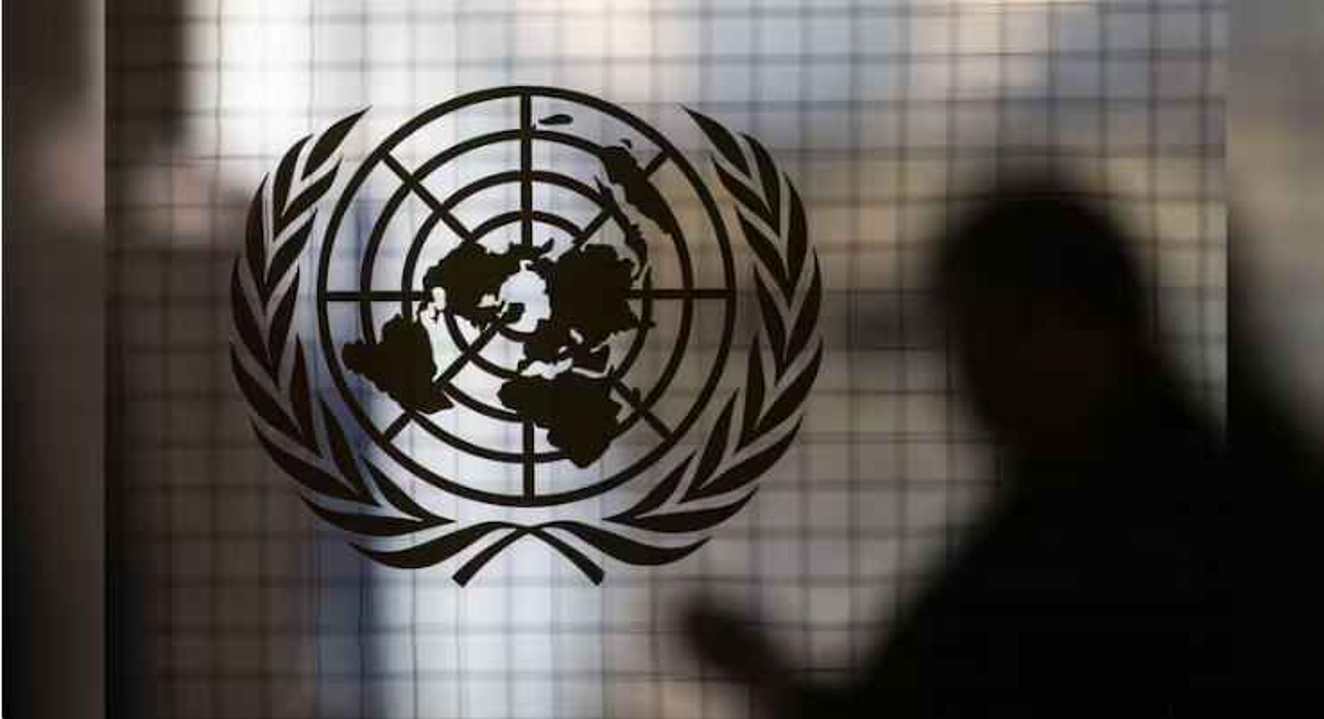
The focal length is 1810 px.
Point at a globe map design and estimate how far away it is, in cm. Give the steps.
Pixel: (538, 325)
Opposite edges: (373, 440), (688, 164)
Span in the image = √((688 − 373)² + (440 − 164)²) = 419 px
Real span ≈ 25.0 cm
Depth = focal length × real span ÷ span in the image = 1810 × 25.0 ÷ 419 = 108.0 cm
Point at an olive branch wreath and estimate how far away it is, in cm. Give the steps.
Pixel: (393, 504)
Opposite edges: (237, 375), (812, 381)
Span in the image = √((812 − 237)² + (381 − 375)²) = 575 px
Real span ≈ 34.6 cm
Depth = focal length × real span ÷ span in the image = 1810 × 34.6 ÷ 575 = 108.9 cm
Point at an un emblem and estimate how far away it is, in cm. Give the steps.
Pixel: (527, 329)
Opposite edges: (237, 329), (817, 339)
Span in the image = √((817 − 237)² + (339 − 329)²) = 580 px
Real span ≈ 34.7 cm
Depth = focal length × real span ÷ span in the image = 1810 × 34.7 ÷ 580 = 108.3 cm
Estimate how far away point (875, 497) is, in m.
1.086
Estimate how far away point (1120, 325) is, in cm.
108.1
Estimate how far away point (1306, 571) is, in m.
1.088
